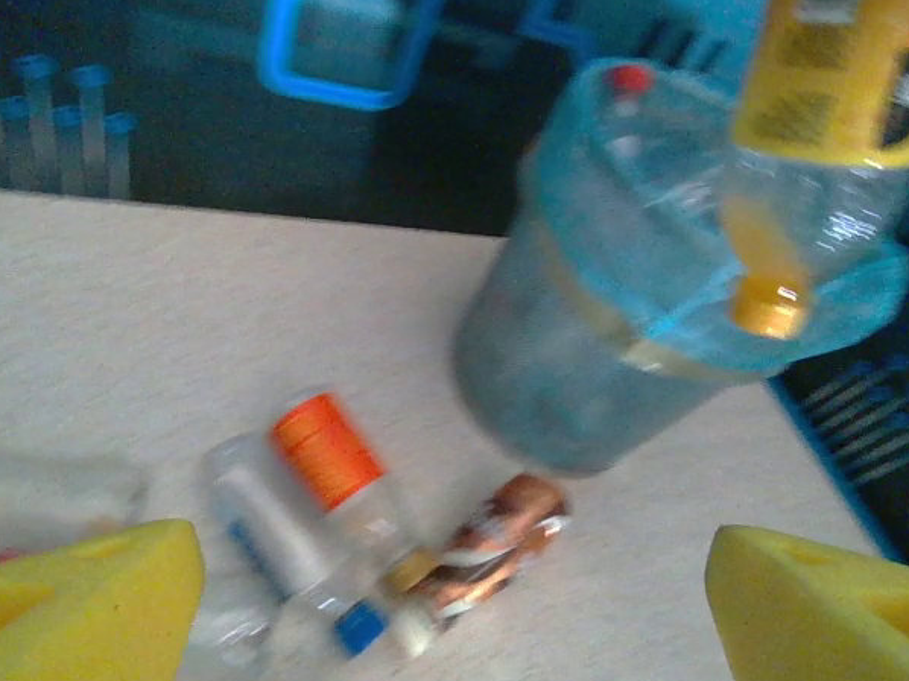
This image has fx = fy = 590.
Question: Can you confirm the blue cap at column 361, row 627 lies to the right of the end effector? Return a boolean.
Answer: false

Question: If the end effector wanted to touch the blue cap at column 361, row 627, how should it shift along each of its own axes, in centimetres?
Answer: left: 5.7 centimetres, then down: 25.8 centimetres, then forward: 17.9 centimetres

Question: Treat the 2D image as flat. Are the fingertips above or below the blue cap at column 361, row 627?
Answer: above

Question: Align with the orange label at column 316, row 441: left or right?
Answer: left

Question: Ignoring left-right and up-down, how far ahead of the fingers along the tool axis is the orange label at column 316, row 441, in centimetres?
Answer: 26.9 centimetres

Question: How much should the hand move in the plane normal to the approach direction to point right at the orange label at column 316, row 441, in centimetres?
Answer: left: 9.6 centimetres, then down: 18.1 centimetres

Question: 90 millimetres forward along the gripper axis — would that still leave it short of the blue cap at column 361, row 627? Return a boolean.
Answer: true

